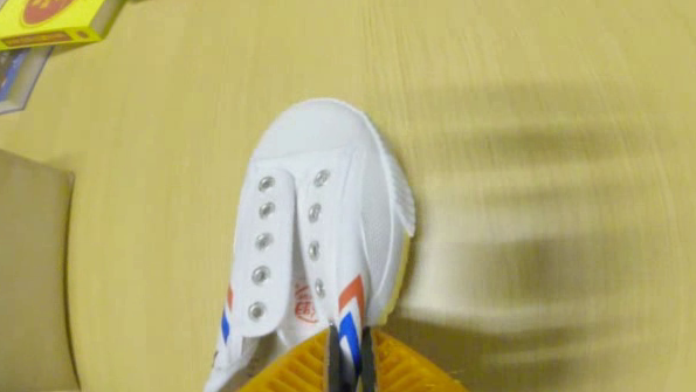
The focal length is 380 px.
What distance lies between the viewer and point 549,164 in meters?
0.18

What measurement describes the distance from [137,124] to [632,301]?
39.6 cm

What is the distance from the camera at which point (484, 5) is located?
22.5cm

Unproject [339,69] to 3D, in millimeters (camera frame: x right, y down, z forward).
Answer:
(-6, -98, 244)

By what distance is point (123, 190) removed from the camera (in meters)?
0.28

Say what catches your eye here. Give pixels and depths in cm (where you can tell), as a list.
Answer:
- white shoe (317,228)
- yellow carton (54,4)
- desk (539,88): 19.7 cm

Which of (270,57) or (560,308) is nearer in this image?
(560,308)

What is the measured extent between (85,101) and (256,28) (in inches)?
9.35

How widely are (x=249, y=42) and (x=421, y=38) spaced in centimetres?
14.3

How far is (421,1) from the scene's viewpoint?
0.24m

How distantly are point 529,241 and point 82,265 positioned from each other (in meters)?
0.36

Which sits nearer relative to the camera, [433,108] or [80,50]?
[433,108]

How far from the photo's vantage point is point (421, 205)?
0.667ft

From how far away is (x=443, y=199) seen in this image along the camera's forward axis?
20.0 cm

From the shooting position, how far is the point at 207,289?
23.0 centimetres

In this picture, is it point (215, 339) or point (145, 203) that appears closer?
point (215, 339)

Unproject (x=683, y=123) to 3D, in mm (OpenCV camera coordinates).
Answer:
(209, -46, 159)

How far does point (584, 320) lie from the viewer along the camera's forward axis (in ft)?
0.52
